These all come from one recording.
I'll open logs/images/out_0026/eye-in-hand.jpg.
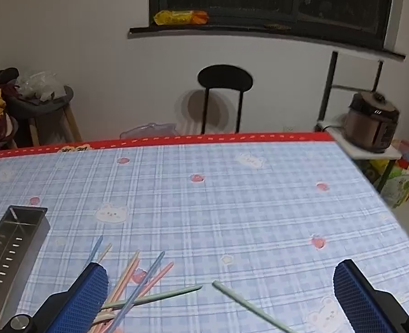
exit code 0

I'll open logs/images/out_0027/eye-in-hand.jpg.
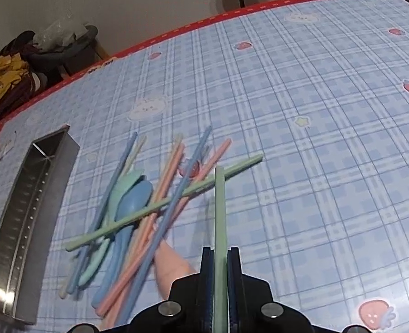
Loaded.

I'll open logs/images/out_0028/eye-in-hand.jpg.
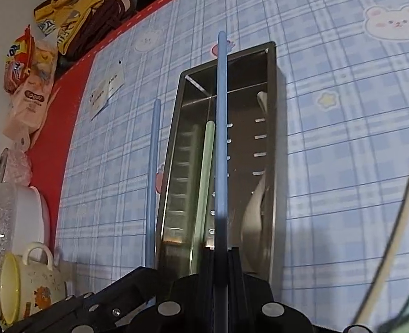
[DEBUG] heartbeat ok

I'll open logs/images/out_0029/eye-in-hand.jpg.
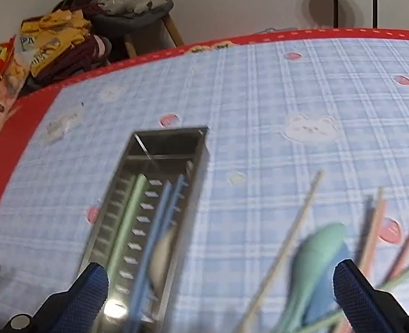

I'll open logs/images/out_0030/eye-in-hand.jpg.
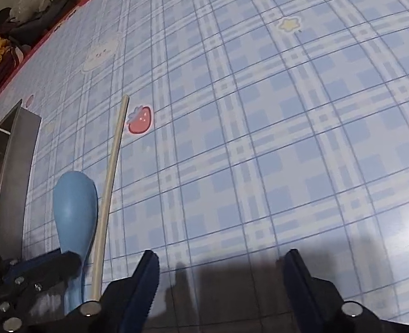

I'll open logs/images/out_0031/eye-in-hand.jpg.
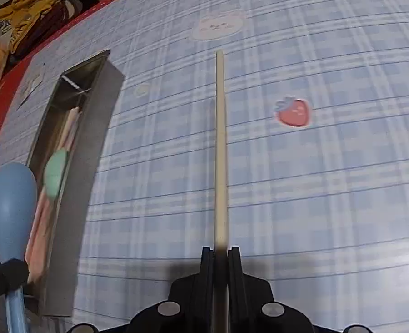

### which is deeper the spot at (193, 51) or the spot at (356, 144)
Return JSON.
{"value": "spot at (193, 51)"}

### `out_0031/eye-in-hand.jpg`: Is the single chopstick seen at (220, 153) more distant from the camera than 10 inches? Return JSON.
{"value": false}

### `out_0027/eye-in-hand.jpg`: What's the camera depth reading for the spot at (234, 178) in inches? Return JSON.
{"value_in": 11.0}

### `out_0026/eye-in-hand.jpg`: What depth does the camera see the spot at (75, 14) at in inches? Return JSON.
{"value_in": 43.2}

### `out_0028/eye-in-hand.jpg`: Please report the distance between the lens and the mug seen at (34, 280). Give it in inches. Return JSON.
{"value_in": 11.6}

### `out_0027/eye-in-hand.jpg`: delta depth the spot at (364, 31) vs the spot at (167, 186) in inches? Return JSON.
{"value_in": 3.1}

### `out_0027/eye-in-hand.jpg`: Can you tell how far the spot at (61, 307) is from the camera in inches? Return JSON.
{"value_in": 9.9}

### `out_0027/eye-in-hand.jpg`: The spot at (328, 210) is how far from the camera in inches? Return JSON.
{"value_in": 8.9}

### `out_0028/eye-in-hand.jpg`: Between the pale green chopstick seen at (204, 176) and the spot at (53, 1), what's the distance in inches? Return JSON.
{"value_in": 36.0}

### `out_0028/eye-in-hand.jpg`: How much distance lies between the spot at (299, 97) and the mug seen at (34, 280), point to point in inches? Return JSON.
{"value_in": 14.7}

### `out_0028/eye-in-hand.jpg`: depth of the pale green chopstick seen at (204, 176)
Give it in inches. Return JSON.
{"value_in": 9.6}

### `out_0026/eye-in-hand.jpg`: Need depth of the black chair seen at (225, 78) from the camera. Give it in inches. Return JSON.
{"value_in": 46.8}

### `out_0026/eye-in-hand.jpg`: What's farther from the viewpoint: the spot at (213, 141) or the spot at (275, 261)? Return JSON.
{"value": "spot at (213, 141)"}

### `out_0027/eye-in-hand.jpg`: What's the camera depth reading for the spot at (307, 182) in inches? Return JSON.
{"value_in": 9.8}

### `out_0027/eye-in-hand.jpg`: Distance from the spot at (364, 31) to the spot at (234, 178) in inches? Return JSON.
{"value_in": 13.6}

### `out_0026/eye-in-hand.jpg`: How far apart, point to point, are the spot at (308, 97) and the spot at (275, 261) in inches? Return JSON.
{"value_in": 50.8}

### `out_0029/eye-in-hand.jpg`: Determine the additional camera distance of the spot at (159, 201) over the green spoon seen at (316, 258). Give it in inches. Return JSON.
{"value_in": 4.1}

